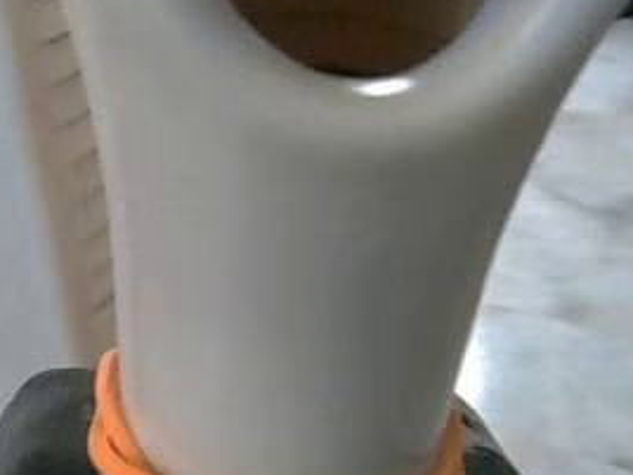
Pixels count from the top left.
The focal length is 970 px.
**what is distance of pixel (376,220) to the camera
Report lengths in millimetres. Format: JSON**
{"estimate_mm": 66}

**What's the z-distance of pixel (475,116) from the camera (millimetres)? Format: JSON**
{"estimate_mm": 67}

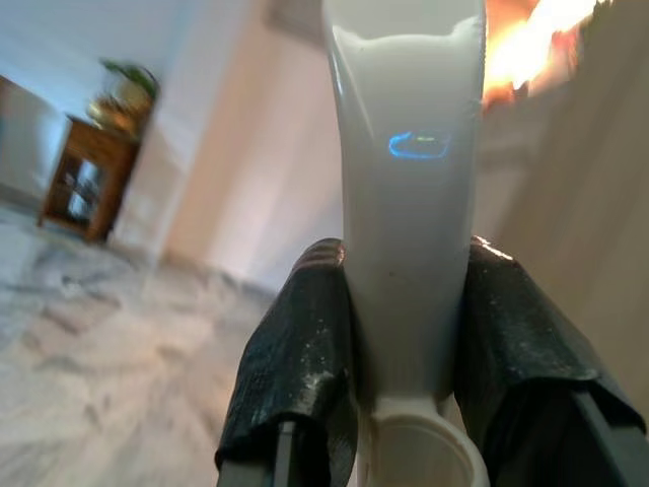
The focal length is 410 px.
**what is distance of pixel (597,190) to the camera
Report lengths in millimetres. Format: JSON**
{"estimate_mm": 780}

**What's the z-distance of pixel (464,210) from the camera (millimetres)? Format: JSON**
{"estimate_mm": 61}

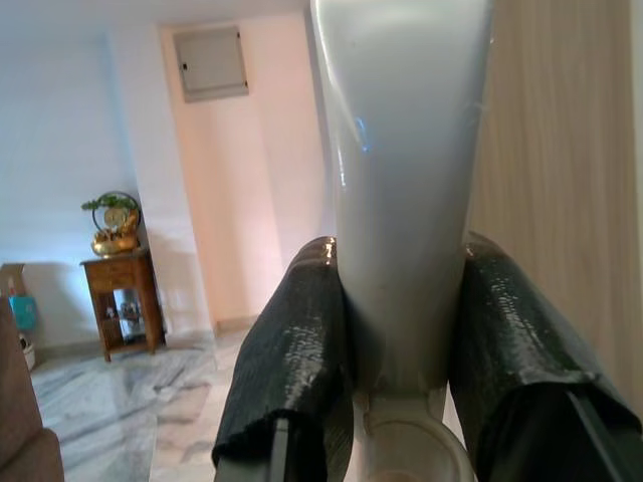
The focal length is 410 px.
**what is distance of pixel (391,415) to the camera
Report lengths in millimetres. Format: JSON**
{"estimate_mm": 74}

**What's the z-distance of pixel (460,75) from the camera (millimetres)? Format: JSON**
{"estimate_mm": 60}

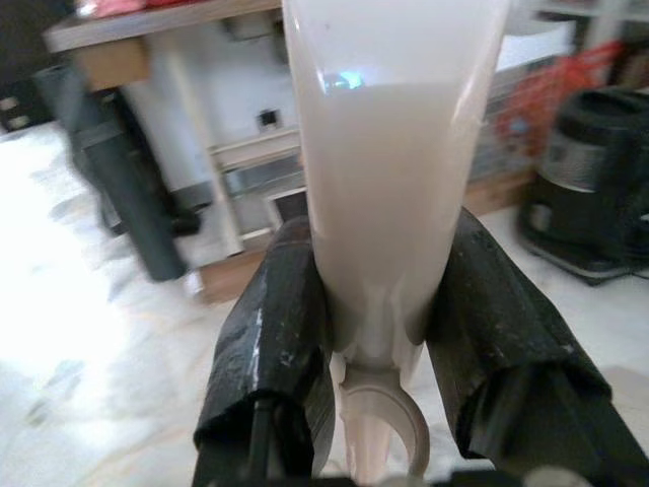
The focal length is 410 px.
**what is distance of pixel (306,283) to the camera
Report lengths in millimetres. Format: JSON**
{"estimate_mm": 65}

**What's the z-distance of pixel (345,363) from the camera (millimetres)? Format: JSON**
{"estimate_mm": 80}

